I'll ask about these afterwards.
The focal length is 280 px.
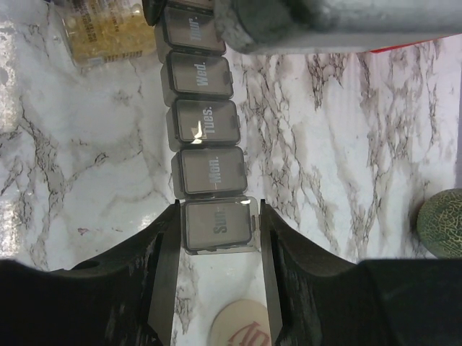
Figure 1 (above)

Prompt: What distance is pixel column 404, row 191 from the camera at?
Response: 0.447 meters

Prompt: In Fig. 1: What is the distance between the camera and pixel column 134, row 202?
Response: 0.278 meters

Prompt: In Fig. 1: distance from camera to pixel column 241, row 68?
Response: 0.321 meters

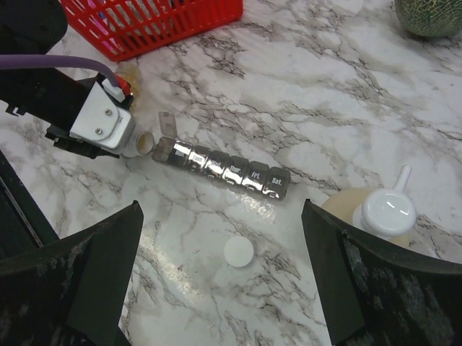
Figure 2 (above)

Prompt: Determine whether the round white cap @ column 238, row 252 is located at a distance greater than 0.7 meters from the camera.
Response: No

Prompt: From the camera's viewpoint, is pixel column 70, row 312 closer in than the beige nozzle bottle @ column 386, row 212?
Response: Yes

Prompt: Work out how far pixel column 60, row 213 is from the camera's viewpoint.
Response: 0.438 meters

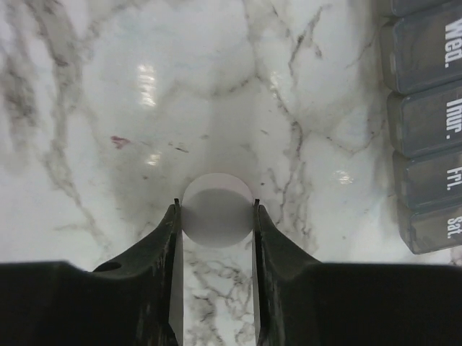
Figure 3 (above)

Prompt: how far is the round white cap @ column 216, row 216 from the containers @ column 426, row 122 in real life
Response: 0.099 meters

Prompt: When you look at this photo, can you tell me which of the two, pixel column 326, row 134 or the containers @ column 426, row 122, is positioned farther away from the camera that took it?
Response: Pixel column 326, row 134

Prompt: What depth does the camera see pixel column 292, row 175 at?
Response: 0.150 meters

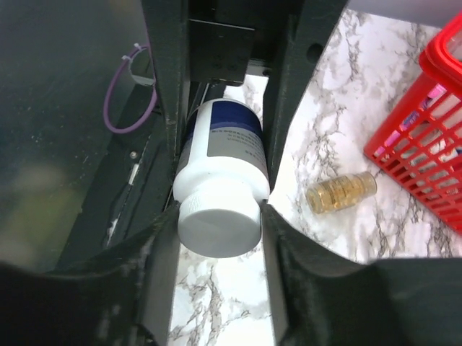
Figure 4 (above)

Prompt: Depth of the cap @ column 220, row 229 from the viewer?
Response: 0.127 meters

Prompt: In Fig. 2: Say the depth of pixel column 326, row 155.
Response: 0.384 meters

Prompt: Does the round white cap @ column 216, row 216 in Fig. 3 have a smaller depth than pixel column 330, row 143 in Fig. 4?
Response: Yes

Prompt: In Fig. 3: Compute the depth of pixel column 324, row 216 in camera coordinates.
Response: 0.162 meters

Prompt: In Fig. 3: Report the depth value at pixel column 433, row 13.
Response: 0.097 meters

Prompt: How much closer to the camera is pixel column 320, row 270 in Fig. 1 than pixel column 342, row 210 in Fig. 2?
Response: 0.171 meters

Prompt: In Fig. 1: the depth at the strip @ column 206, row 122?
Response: 0.163 meters

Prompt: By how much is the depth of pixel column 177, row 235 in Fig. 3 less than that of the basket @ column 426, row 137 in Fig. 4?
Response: 0.227 meters

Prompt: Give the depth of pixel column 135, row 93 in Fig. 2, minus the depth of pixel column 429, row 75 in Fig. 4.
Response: 0.199 meters

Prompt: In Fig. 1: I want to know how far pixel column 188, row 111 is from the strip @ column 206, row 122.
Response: 0.012 meters

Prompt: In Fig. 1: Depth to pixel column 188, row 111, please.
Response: 0.161 meters

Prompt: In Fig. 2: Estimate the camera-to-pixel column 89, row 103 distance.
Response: 0.261 meters

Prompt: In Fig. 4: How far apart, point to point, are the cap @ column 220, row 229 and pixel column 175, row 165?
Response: 0.051 meters

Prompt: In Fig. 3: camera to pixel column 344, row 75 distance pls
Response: 0.128 meters

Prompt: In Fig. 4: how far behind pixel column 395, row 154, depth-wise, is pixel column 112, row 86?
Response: 0.097 meters

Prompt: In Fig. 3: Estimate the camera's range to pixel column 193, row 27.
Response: 0.119 meters

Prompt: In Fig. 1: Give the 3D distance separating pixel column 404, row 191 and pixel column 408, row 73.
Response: 0.186 meters

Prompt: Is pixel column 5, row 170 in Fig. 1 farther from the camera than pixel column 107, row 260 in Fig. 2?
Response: Yes

